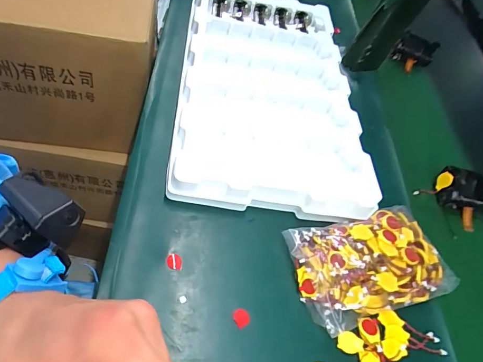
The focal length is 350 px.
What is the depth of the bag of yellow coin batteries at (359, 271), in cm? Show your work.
Edge pixels: (300, 299), (435, 247)
Actual size ~ 15.7 cm
Size in the image = sqrt((435 - 300)**2 + (299 - 247)**2) = 145 px
Distance from the camera = focal length * actual size / size in the image = 350 * 15.7 / 145 = 37.9 cm
